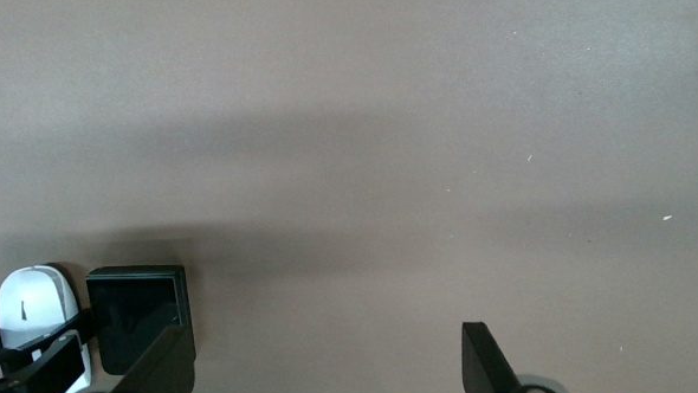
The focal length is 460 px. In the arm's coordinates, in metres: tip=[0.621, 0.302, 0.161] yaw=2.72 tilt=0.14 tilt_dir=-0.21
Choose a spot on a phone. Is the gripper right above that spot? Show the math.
Phone: pixel (140, 315)
Going straight down, the gripper lands at: (371, 216)
Offset right in the picture ≈ -0.172 m
Offset up in the picture ≈ -0.076 m
Picture right, in the arm's axes = (cos(yaw), sin(yaw)) = (cos(2.72), sin(2.72)) = (-0.912, 0.409)
Picture up, in the arm's axes = (-sin(yaw), cos(yaw)) = (-0.409, -0.912)
Move = offset right × picture right + offset up × picture up = -0.172 × (-0.912, 0.409) + (-0.076) × (-0.409, -0.912) = (0.188, -0.001) m
Target = tip + move = (0.621, 0.302) + (0.188, -0.001) = (0.809, 0.301) m
Distance to move = √(0.188² + (-0.001)²) = 0.188 m
Lined up (within 0.02 m)? 0.188 ≥ 0.02, so no
